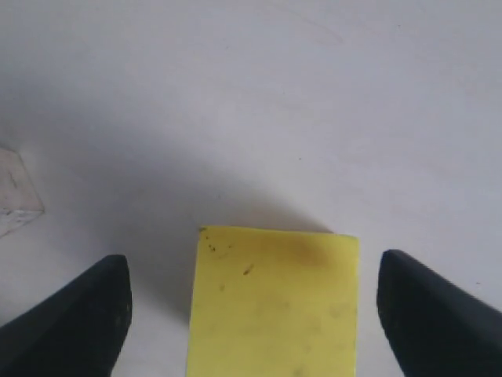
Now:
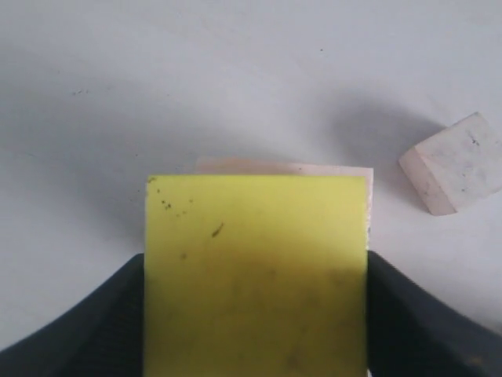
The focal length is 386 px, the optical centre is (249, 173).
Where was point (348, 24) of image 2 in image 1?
out of view
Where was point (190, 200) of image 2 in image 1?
moved
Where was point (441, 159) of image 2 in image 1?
out of view
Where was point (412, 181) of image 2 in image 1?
out of view
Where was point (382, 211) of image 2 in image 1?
out of view
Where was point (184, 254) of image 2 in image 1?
moved
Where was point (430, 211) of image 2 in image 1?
out of view
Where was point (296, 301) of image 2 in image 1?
moved
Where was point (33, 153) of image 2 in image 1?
out of view
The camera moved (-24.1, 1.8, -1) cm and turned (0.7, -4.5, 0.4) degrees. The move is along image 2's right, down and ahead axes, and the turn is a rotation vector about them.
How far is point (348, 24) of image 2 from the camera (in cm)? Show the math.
In image 1: out of view, so can't triangulate
Depth by eye ≈ 26.1 cm
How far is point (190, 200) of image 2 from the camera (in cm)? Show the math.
In image 1: it moved, so can't triangulate
Depth by eye ≈ 11.0 cm
